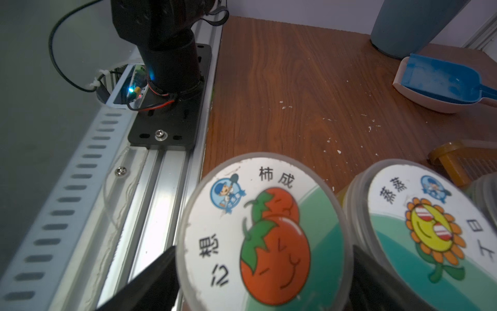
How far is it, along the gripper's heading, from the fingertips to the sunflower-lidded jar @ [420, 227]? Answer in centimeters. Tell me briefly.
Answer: I'd say 0.9 centimeters.
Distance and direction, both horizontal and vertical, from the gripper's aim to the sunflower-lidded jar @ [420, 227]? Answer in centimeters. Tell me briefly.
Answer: 9.4 centimeters to the right and 1.0 centimeters up should do it.
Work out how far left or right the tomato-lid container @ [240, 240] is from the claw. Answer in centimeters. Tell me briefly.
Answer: Probably 0.5 centimeters to the left.
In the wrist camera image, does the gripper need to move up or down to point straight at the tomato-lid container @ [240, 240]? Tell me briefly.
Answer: Up, as the camera sees it.
